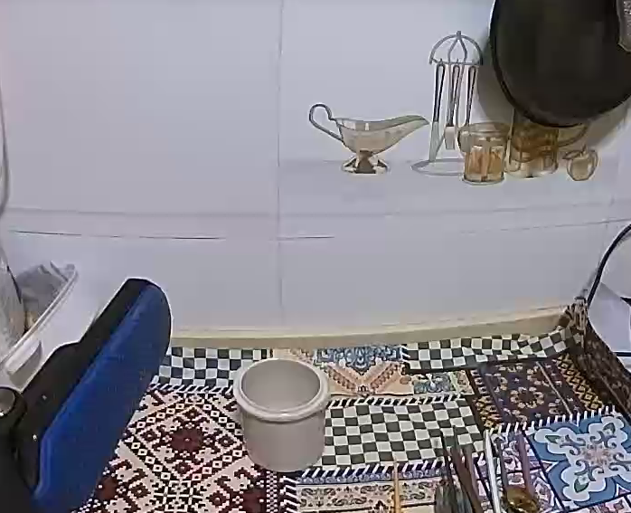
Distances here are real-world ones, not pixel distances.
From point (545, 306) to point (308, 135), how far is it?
41.4 centimetres

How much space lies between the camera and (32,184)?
59.9cm

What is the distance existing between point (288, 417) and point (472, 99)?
39.6cm

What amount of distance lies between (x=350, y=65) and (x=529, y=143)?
0.241 m

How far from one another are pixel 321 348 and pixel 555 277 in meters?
0.331

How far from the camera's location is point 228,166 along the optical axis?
60.8 centimetres

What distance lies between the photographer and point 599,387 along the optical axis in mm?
635

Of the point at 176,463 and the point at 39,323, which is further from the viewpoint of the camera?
the point at 176,463

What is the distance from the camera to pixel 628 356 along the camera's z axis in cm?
64.0

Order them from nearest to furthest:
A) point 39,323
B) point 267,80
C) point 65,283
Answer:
point 39,323 → point 65,283 → point 267,80

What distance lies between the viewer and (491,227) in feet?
2.211

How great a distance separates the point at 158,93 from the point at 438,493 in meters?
0.501

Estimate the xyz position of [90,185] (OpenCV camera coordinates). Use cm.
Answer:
(-26.2, -6.9, 60.6)

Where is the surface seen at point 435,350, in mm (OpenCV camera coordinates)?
(152, 127, 714)

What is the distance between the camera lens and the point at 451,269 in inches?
27.36

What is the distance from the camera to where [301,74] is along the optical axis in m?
0.568

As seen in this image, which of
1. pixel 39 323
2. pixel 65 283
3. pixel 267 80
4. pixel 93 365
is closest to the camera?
pixel 93 365

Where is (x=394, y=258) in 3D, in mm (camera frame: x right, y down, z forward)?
(96, 3, 679)

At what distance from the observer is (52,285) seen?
0.567m

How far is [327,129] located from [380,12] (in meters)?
0.140

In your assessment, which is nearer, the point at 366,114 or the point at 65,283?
the point at 65,283

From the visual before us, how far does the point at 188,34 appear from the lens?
1.767ft

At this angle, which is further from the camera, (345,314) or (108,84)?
(345,314)
